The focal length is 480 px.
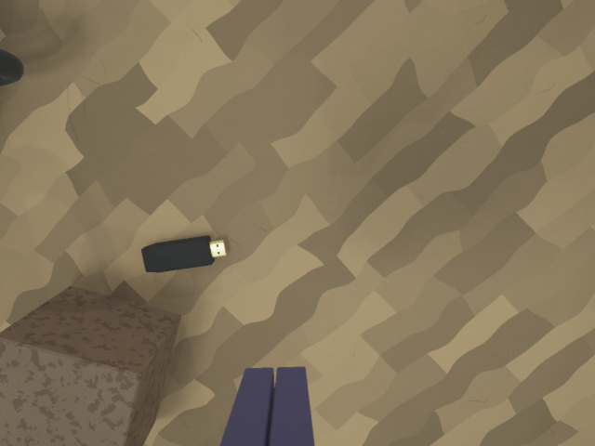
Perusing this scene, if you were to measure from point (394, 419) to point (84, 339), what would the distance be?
160 mm

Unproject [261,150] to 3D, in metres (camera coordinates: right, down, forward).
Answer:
(-0.017, -0.035, 0.228)

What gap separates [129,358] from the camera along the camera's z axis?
0.635 feet

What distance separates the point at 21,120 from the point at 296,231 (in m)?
0.140

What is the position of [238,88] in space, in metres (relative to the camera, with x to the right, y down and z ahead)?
(-0.027, -0.062, 0.222)

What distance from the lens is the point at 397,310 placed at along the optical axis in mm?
242

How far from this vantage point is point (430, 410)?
252mm

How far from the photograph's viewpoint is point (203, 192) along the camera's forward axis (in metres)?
0.232

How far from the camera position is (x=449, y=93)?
22.1cm

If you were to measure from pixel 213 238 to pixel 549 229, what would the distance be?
0.163m

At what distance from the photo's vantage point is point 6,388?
18.6 centimetres

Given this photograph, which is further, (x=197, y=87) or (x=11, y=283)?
(x=11, y=283)

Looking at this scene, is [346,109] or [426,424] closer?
[346,109]

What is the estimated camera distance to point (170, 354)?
9.60 inches

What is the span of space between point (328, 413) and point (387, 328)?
56 millimetres

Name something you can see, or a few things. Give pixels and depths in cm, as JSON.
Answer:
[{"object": "plug", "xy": [182, 254], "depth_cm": 23.0}, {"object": "box", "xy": [84, 372], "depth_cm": 18.4}]

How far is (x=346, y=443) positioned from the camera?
0.257 metres
